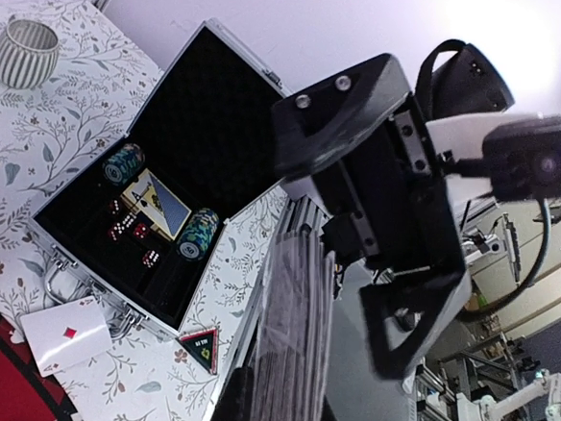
direct distance the open case at pixel x=247, y=55–the point at x=283, y=248 (cm)	29.6
estimated 3D distance, the point at x=141, y=61 to the point at x=387, y=100 (cm)	65.3
greater camera distance (the point at x=130, y=403, the point at x=387, y=100)	point at x=130, y=403
the point at x=97, y=8 → the point at x=130, y=403 length (cm)	84.7
